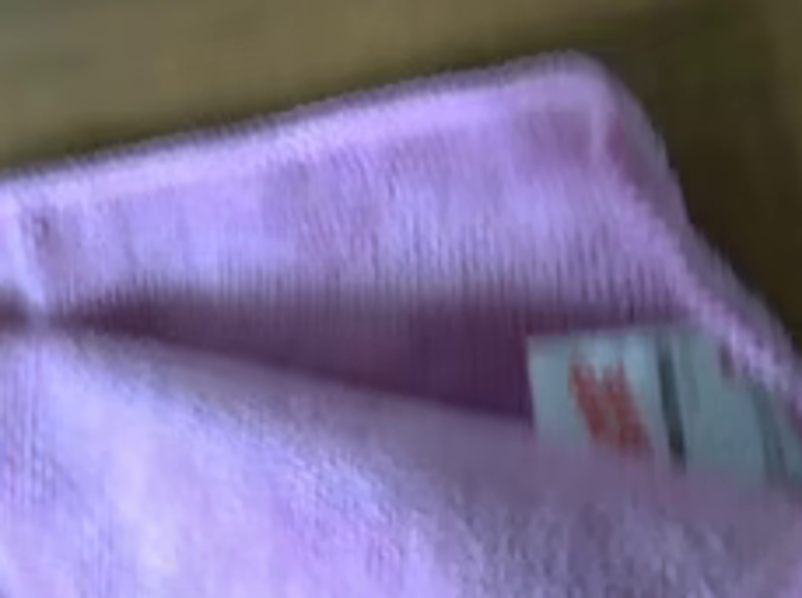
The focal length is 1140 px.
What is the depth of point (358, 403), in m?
0.169
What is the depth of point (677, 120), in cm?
15.6
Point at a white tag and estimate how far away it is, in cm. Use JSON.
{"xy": [646, 393], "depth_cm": 15.6}
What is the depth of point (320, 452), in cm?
16.5
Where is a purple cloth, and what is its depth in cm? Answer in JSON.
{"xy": [36, 477], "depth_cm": 20.7}
